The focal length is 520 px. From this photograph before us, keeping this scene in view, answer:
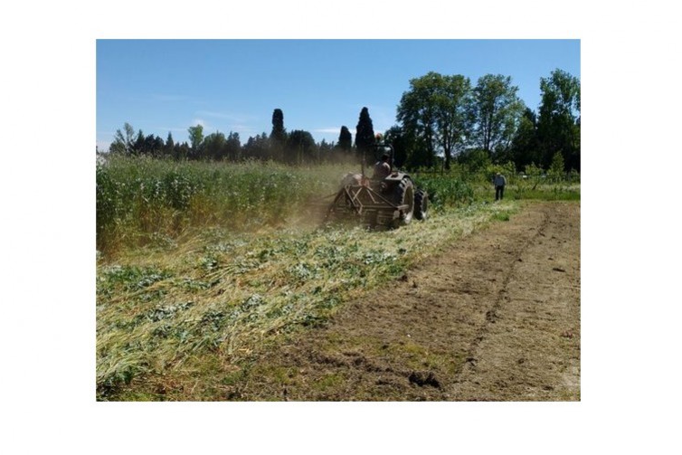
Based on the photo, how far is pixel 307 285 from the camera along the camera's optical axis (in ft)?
16.6

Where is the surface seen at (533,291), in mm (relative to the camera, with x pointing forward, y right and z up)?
(5200, 1910, -638)

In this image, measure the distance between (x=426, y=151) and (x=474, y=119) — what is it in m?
0.62

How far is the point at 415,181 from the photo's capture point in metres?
9.93

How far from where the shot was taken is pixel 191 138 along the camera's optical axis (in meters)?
5.37

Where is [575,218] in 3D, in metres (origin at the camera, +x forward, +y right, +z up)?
(7.74, 3.48, 0.13)

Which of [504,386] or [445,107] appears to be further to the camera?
[445,107]

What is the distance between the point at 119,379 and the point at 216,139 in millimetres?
3243

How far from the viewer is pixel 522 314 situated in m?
4.53

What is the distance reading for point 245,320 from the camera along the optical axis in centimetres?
412

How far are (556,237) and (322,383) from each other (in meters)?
5.81

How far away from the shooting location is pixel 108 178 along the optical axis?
6418 mm

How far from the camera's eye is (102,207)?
252 inches

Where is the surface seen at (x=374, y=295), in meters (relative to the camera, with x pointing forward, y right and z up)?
(4.97, 0.32, -0.65)

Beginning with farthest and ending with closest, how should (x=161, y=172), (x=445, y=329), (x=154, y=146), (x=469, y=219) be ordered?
(x=469, y=219)
(x=161, y=172)
(x=154, y=146)
(x=445, y=329)

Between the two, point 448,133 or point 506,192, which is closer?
point 448,133

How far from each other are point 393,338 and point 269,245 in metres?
3.33

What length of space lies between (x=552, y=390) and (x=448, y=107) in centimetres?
251

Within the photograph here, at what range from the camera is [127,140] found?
4.85 metres

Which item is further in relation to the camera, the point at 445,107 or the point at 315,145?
the point at 315,145

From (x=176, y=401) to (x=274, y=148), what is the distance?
286 cm

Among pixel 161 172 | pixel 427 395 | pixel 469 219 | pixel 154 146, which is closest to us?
pixel 427 395

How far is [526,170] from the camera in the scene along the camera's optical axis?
5436 mm
